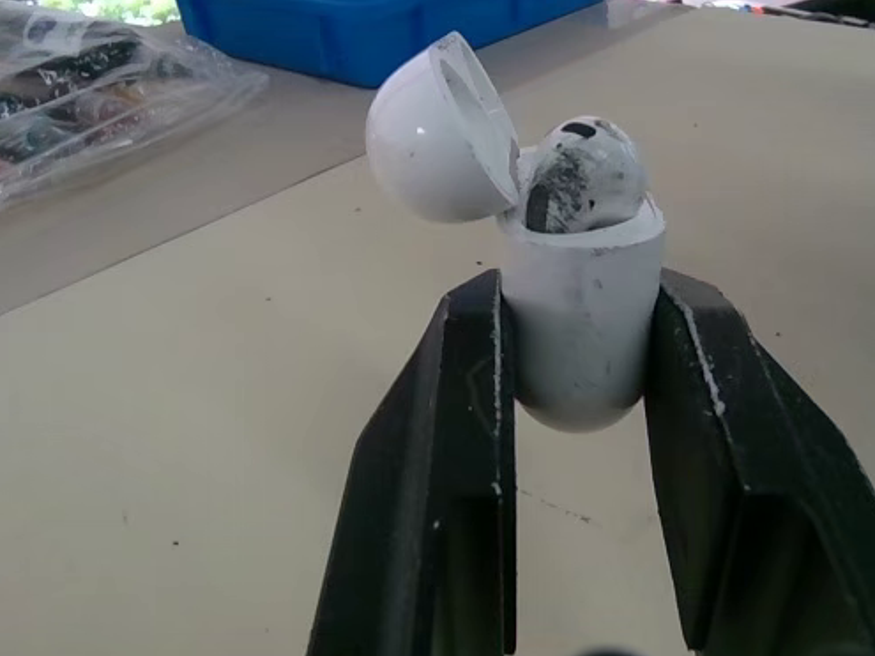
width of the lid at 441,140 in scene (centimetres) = 1.7
